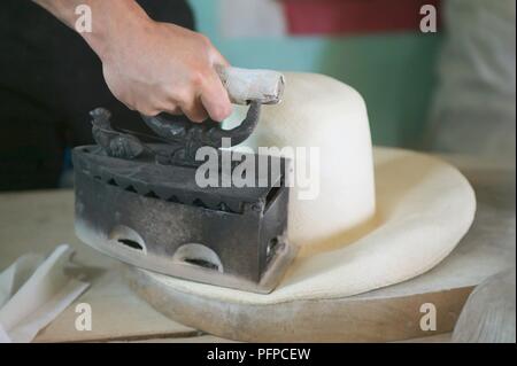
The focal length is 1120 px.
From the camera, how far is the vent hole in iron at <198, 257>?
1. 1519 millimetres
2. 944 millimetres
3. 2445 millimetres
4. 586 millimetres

2. 944 millimetres

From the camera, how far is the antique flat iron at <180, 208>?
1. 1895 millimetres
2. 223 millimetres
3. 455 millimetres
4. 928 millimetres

4. 928 millimetres

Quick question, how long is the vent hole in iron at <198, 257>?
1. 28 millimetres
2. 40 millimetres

2. 40 millimetres

